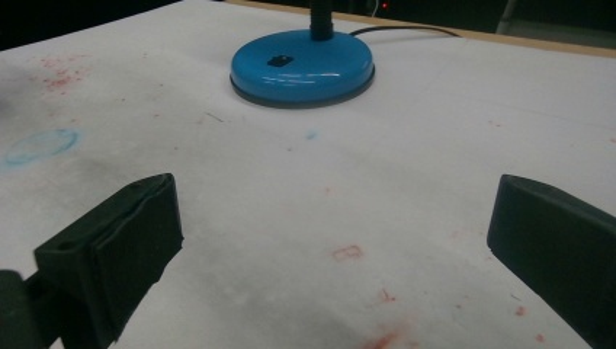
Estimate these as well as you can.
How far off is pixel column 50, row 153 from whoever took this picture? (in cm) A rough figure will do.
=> 24 centimeters.
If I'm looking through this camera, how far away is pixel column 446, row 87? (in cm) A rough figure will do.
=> 29 centimeters.
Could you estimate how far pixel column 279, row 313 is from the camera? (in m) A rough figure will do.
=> 0.14 meters.
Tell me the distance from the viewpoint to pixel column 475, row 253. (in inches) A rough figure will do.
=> 6 inches.
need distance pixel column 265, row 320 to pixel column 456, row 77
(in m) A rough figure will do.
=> 0.28 meters.
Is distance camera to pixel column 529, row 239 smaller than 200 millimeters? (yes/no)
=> Yes.
